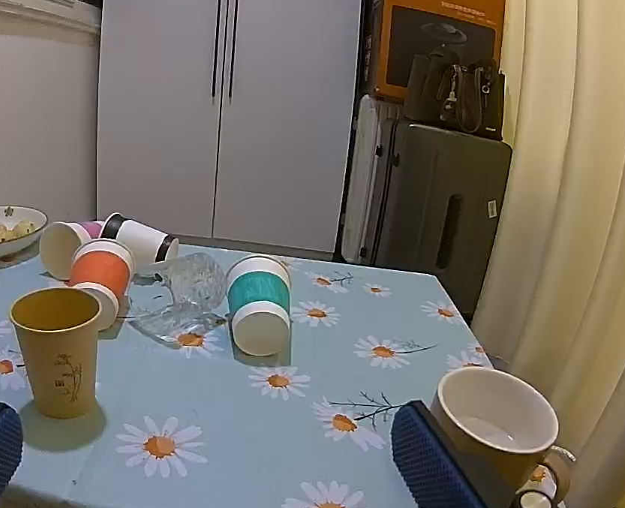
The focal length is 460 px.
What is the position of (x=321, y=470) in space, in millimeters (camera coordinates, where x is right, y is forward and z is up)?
(12, 313, -157)

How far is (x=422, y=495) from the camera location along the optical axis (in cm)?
9.4

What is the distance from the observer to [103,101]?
5.408ft

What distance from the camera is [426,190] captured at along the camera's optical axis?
1315mm

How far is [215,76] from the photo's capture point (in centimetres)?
165.8

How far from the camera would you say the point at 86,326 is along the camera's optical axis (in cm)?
28.8

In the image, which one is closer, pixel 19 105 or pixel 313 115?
pixel 19 105

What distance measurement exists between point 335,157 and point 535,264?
875 millimetres

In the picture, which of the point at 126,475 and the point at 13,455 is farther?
the point at 126,475

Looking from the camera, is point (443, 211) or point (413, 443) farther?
point (443, 211)

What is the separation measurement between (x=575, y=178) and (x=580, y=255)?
19.4 cm

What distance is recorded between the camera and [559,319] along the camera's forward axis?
3.555ft

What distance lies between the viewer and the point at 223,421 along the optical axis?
13.60 inches

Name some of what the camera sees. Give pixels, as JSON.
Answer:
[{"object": "glass", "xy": [191, 279]}]

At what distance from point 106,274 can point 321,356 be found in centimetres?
23.7

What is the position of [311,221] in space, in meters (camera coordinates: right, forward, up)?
(-0.002, 1.871, 0.130)

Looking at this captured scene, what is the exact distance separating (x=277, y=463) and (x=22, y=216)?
2.004ft

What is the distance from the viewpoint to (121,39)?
1.57 metres
